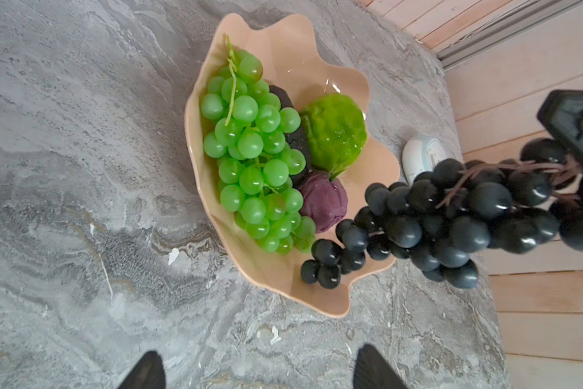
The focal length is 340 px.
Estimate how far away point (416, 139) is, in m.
0.504
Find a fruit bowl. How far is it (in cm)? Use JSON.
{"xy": [284, 43], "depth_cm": 32.1}
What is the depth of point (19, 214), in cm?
20.9
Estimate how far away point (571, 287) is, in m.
0.588
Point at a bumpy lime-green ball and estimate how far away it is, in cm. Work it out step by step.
Location: (334, 124)
Endpoints: (326, 95), (345, 168)
Size in the image = sqrt((345 - 326)^2 + (168 - 95)^2) = 75 px
Physical size ≈ 6.4 cm
Distance = focal length * physical size / size in the image = 340 * 6.4 / 75 = 29.0 cm
